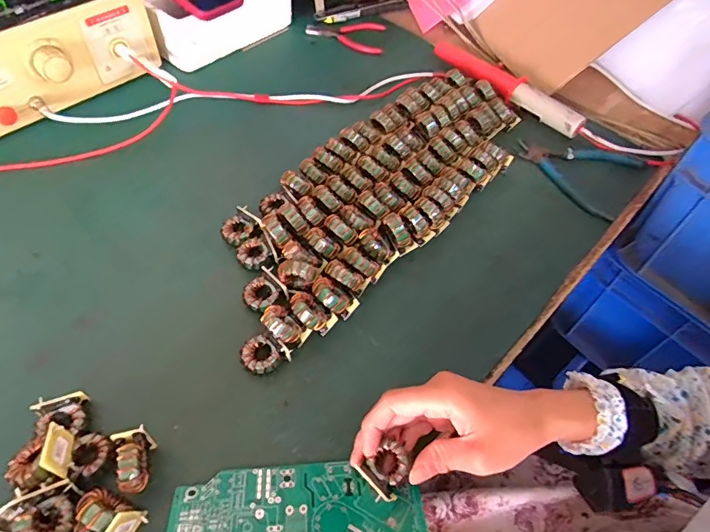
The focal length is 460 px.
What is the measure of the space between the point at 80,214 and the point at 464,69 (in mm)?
540

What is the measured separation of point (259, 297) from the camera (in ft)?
1.393

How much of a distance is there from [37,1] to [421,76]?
1.504 ft

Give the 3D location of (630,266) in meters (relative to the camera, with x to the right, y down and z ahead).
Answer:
(0.339, 0.000, 0.565)

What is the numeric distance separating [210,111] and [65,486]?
0.430m

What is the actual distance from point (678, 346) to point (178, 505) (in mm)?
580

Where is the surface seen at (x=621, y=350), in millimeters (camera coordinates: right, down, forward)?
(372, 118, 644)

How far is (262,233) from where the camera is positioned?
46.6 centimetres

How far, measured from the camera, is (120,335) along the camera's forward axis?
16.40 inches

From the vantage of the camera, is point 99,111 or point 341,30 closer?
point 99,111

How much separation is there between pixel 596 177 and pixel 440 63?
280 mm

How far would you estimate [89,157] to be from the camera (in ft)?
1.675

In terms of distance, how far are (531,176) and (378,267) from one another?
0.249m

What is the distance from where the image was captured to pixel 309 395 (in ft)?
1.275

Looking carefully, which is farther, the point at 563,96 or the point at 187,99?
the point at 563,96

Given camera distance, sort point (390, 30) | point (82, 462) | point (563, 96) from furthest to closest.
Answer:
point (390, 30), point (563, 96), point (82, 462)

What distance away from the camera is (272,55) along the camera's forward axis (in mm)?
687

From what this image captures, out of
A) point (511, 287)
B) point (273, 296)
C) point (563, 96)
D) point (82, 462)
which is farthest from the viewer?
point (563, 96)

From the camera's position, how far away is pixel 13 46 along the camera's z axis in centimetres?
49.2

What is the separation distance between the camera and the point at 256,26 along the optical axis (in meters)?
0.681

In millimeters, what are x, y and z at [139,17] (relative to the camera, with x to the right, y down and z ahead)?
(-269, -310, 574)

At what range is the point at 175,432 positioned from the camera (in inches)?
14.35
